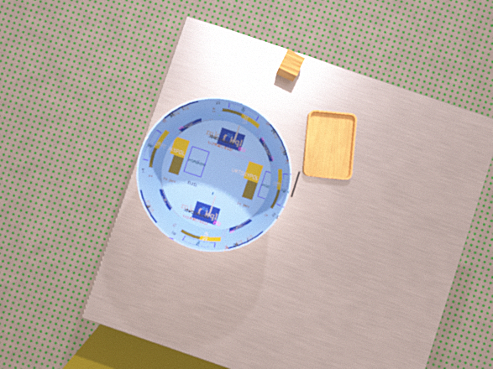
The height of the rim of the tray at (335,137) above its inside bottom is 0.011 m.
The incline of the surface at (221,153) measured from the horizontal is 0°.
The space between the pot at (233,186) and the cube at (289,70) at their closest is 0.129 m.
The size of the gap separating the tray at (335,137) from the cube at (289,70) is 0.075 m.
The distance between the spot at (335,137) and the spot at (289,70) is 0.175 m.
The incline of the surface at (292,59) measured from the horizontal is 0°.
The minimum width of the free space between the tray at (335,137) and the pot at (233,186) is 0.063 m.
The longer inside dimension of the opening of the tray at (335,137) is 0.134 m.
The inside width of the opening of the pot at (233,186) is 0.254 m.
